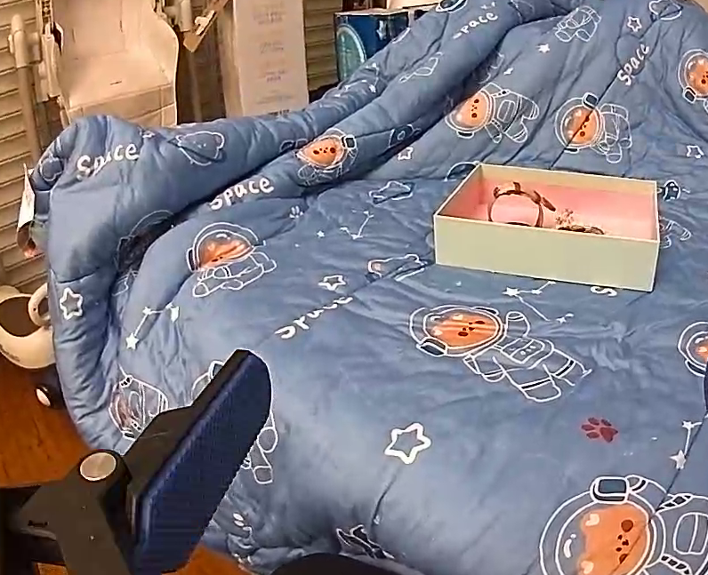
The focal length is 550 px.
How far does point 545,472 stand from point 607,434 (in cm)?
4.8

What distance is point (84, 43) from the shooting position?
1311mm

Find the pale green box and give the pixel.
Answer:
(549, 250)

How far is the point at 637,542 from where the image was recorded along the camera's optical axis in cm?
22.6

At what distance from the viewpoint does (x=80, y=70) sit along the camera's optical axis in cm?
129.1

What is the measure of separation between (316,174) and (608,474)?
0.467 m

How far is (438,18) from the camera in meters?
0.744

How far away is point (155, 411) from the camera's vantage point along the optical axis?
0.425 metres

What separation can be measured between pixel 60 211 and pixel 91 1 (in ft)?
3.806

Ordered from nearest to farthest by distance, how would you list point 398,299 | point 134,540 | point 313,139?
point 134,540, point 398,299, point 313,139

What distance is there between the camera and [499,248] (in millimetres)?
462

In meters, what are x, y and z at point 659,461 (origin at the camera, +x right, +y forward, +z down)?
(0.163, 0.263, 0.106)

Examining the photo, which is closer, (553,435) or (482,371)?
(553,435)

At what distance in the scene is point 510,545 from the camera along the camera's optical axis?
247 mm

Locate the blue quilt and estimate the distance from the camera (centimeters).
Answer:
(491, 396), 33.2 centimeters

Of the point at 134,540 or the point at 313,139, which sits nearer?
the point at 134,540

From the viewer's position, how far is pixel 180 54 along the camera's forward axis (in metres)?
1.373

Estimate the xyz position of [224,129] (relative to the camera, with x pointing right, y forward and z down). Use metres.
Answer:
(-0.149, 0.577, -0.167)

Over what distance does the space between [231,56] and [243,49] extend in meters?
0.053
